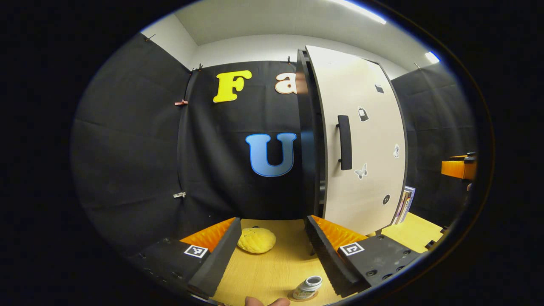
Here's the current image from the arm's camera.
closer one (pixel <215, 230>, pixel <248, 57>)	pixel <215, 230>
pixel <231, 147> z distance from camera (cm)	87.3
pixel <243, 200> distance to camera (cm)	88.6
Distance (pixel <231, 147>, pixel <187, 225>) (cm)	77.8
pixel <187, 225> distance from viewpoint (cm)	75.4
